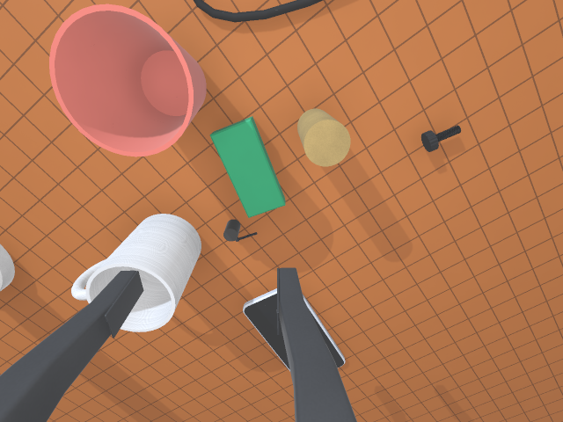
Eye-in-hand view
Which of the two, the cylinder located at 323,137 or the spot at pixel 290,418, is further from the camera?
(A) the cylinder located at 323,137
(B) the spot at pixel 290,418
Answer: B
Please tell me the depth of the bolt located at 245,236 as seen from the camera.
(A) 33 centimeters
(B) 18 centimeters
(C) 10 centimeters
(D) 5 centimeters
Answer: A
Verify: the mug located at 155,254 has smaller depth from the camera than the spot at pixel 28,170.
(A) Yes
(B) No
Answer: A
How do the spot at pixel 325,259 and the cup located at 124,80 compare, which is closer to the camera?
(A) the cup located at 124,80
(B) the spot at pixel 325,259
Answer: A
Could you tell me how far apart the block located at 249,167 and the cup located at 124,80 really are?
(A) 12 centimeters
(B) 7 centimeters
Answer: A
